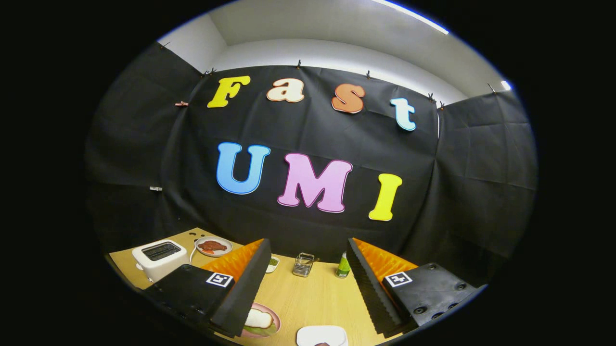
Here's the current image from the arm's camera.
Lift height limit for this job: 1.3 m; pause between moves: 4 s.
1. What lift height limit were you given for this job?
1.3 m
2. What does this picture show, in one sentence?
It shows a fisheye view of a gripper over a wooden table with a toaster and dishes, in front of a black curtain with colourful letters.
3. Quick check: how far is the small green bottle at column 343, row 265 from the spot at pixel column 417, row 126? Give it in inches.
39.9 in
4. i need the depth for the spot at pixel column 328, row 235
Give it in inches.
30.8 in
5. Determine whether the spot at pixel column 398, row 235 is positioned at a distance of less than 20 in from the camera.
no
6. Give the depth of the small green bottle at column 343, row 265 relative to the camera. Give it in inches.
22.2 in
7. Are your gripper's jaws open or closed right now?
Open
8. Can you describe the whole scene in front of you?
A wooden table sits in front of a black cloth backdrop with large colourful letters on it, reading "Fast UMI". On the table are a white toaster, some plates with items on them, a green bottle and a few other small things. My two gripper jaws, with orange inner parts, reach in from the bottom of the view.
